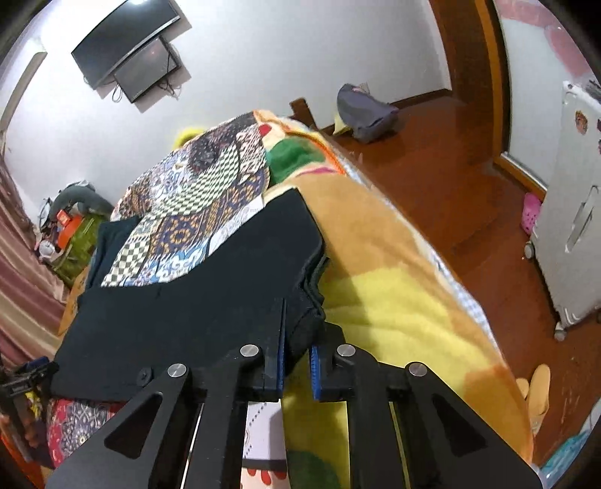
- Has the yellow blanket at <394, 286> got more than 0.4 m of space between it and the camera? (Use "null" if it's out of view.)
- No
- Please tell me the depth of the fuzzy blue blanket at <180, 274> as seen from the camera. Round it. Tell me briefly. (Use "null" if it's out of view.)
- null
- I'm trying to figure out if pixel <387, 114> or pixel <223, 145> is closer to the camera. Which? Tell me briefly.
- Between pixel <387, 114> and pixel <223, 145>, the one that comes first in depth is pixel <223, 145>.
